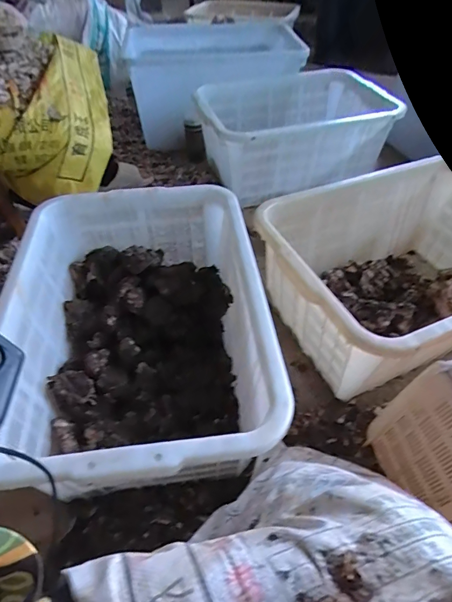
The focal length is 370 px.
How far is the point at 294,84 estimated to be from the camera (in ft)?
4.625

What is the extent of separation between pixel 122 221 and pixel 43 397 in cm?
42.7

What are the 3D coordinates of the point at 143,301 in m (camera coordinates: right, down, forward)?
(-0.178, 0.002, 0.802)

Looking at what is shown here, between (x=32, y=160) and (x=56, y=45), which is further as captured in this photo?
(x=56, y=45)

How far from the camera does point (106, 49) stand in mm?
1636

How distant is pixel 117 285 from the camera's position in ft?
2.626

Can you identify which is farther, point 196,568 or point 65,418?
point 65,418

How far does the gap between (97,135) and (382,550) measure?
3.207 ft

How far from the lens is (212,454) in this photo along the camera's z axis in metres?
0.470

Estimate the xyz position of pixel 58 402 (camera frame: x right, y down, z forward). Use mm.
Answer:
(-317, 193, 704)

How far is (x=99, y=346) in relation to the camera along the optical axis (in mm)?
775

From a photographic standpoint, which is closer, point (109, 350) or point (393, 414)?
point (393, 414)

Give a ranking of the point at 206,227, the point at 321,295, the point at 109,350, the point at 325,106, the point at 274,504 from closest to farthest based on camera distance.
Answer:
the point at 274,504, the point at 321,295, the point at 109,350, the point at 206,227, the point at 325,106

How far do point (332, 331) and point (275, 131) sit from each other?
65.0cm

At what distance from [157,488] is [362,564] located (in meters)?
0.450

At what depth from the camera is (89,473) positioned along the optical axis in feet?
1.466

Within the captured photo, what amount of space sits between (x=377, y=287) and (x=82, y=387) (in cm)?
75.0

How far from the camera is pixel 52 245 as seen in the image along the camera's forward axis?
807 millimetres

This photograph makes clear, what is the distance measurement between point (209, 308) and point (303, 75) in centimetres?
109.6

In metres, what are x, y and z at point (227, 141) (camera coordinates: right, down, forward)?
(0.004, -0.458, 1.066)

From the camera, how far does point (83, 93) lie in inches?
37.54

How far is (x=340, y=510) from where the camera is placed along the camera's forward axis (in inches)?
13.15

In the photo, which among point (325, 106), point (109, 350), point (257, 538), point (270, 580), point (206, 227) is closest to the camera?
point (270, 580)
